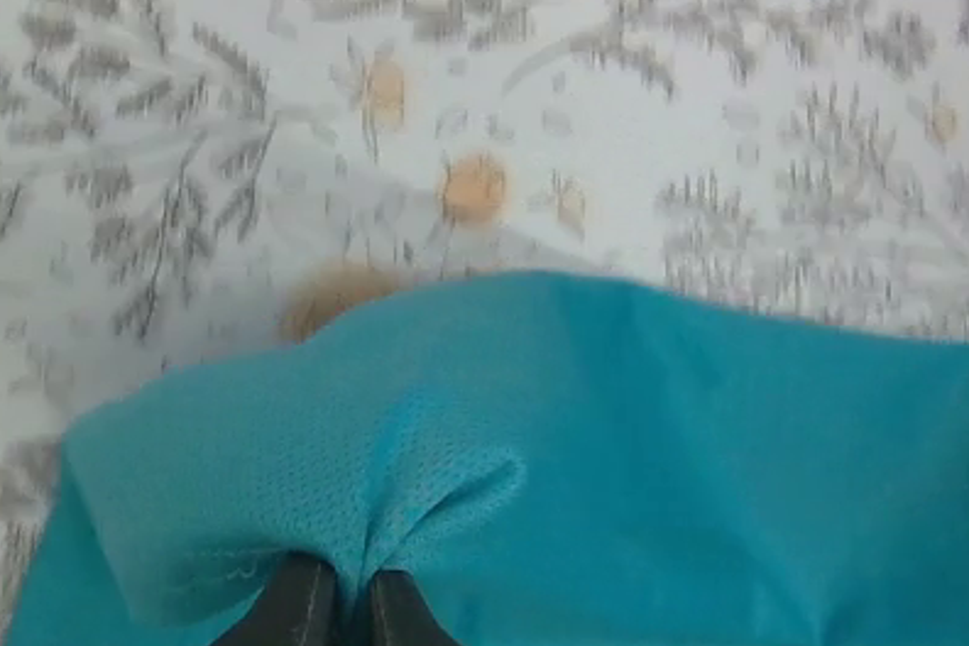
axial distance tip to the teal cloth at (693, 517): 3.0 inches
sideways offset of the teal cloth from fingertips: right 3.7 inches
